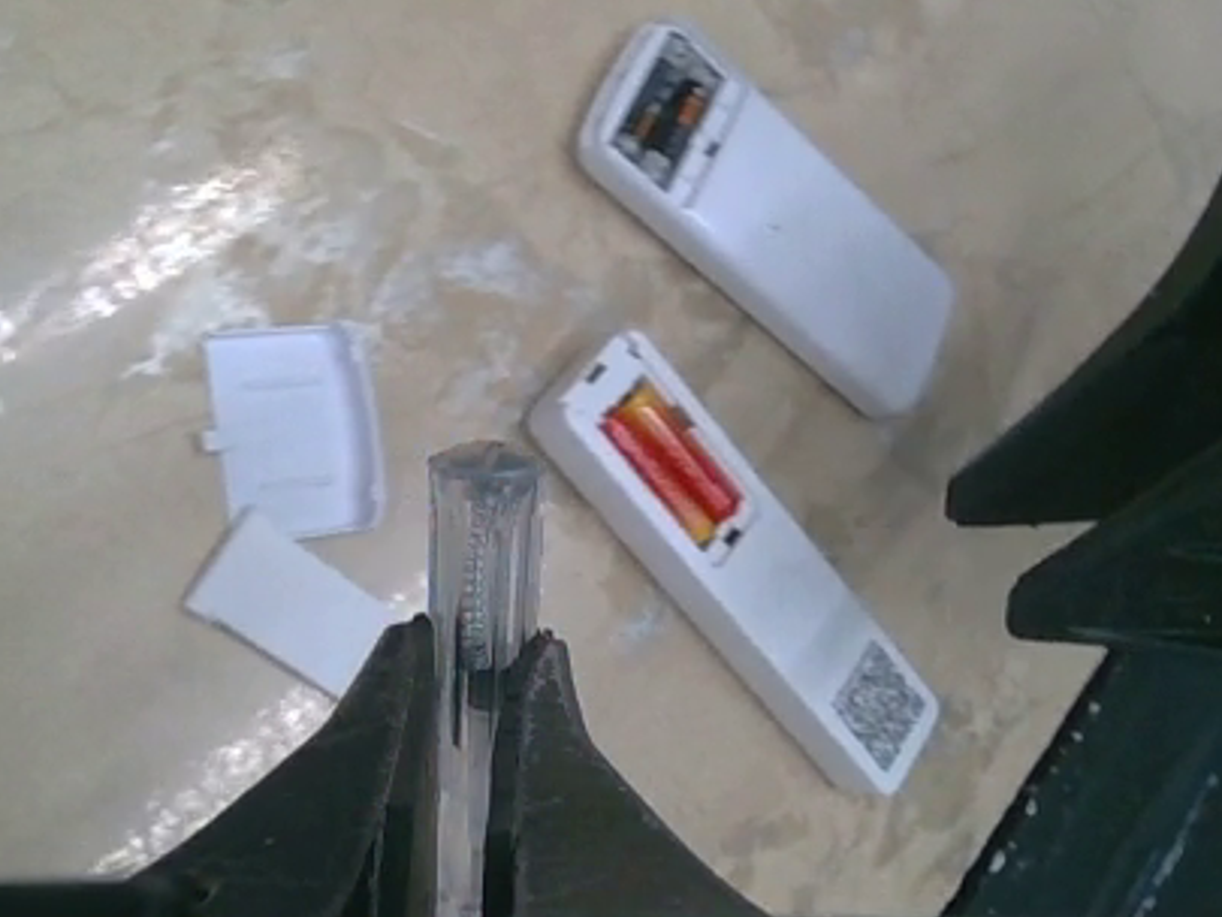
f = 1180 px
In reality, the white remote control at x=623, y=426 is 1.5 in wide.
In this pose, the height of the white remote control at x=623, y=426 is 0.7 in.
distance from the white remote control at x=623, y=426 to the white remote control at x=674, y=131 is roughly 3.5 in
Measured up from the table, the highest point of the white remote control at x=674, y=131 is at 0.7 in.
